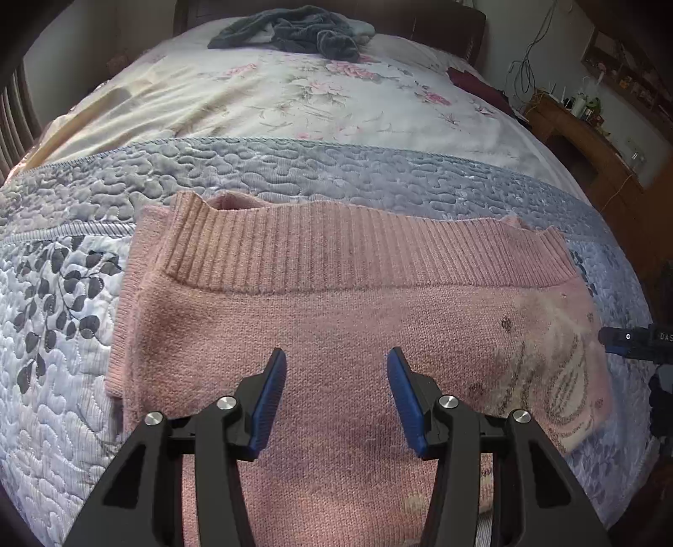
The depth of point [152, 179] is 21.8 centimetres.
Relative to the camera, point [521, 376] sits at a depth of 15.5 centimetres.
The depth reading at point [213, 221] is 18.4 centimetres.
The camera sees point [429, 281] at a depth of 18.7 centimetres.
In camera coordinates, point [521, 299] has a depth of 18.8 centimetres.
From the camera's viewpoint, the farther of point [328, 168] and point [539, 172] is point [539, 172].
